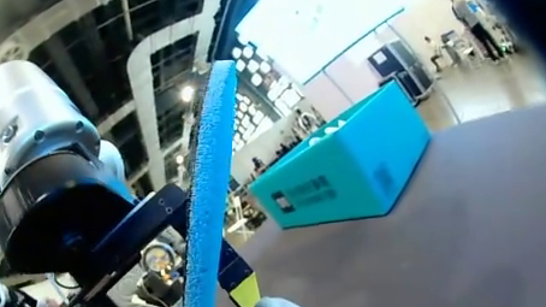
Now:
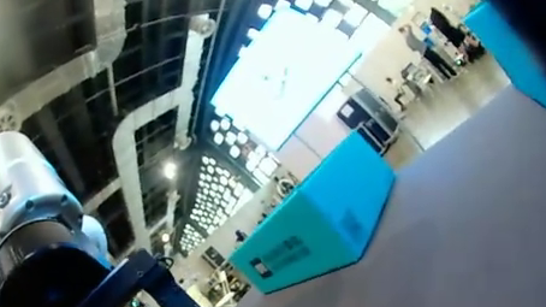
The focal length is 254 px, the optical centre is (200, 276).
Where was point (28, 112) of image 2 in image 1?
[35, 42]
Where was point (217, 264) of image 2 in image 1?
[231, 189]
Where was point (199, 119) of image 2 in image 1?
[220, 45]
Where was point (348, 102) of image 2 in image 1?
[381, 50]
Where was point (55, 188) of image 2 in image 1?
[69, 114]
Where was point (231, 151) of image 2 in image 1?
[253, 78]
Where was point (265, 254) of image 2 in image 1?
[289, 189]
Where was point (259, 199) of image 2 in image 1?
[278, 129]
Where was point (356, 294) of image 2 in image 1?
[381, 250]
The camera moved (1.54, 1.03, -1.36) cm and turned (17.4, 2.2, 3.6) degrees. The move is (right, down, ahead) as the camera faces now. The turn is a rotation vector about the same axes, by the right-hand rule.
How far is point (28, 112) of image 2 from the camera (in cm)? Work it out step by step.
Match in image 1: (35, 42)
Lens distortion: too large to triangulate
Estimated depth ~ 339.3 cm
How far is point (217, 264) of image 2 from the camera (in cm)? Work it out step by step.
Match in image 1: (231, 189)
Lens distortion: small
Corrected for the turn = (231, 189) rotated by (-17.4, -2.2, -3.6) degrees = (217, 268)
Disparity in y = 268 - 264 = 4 px, too small to triangulate
Estimated depth ~ 646.4 cm
